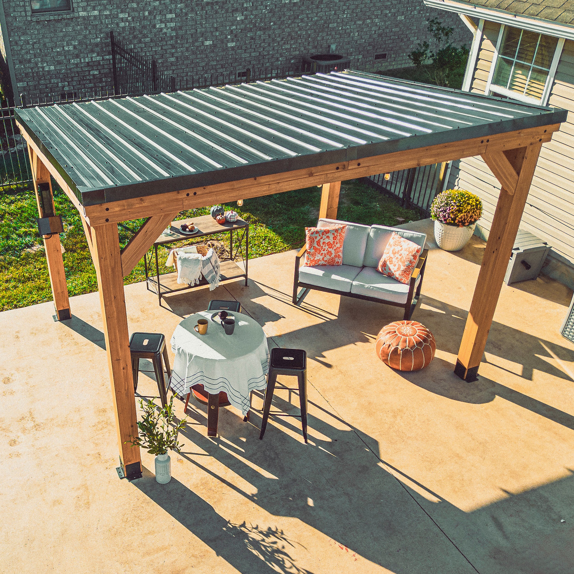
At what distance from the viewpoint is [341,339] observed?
796 centimetres

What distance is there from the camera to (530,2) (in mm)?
8562

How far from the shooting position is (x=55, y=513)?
543cm

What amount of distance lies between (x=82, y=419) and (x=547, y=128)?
18.9 ft

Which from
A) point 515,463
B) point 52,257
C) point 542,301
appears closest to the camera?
point 515,463

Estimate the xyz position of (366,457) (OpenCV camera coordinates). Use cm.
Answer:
(83, 177, 623)

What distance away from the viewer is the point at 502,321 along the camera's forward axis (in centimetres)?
852

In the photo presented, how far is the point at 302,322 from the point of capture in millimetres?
8234

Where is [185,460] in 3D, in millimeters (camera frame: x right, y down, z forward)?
(-1028, 1760, 6082)

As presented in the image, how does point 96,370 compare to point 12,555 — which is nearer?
point 12,555

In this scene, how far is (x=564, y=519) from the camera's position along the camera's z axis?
568 centimetres

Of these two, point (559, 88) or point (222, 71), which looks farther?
point (222, 71)

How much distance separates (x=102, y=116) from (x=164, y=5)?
350 inches

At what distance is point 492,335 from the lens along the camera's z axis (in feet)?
26.9

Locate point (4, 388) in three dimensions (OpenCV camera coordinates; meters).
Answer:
(-3.20, 1.16, 6.80)

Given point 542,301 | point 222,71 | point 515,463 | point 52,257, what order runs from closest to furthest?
point 515,463 < point 52,257 < point 542,301 < point 222,71

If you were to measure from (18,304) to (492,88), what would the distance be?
804 cm

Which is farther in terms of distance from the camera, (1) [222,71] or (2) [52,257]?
(1) [222,71]

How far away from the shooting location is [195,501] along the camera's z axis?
18.5 ft

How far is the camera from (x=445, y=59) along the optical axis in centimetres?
1639

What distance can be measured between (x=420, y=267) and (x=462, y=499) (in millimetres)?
3362

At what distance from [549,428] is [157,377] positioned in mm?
4391

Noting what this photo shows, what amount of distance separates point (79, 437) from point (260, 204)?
21.2 feet
